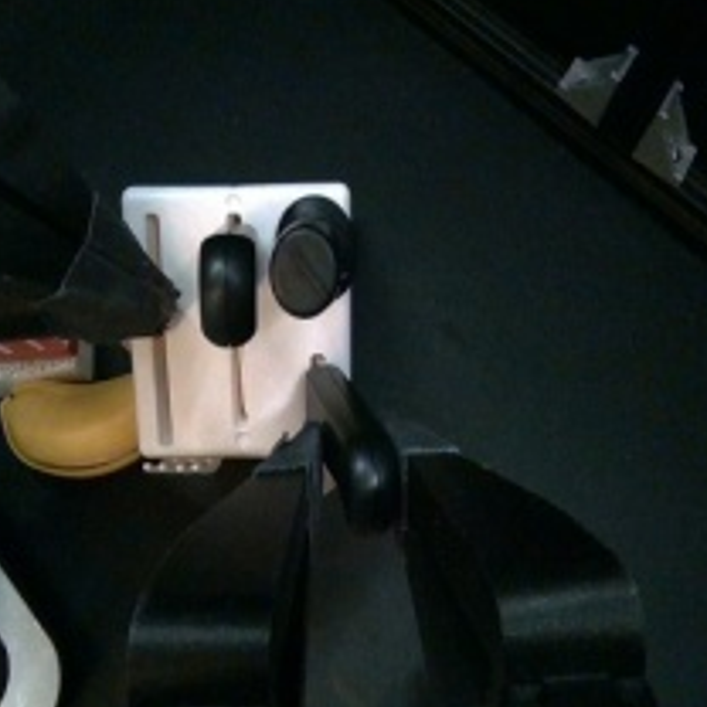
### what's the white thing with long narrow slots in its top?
It looks like a white knife block.

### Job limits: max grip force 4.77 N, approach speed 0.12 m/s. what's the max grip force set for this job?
4.77 N

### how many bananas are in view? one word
One

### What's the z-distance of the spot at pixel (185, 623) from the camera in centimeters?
6.9

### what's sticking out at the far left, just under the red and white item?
It's a yellow banana.

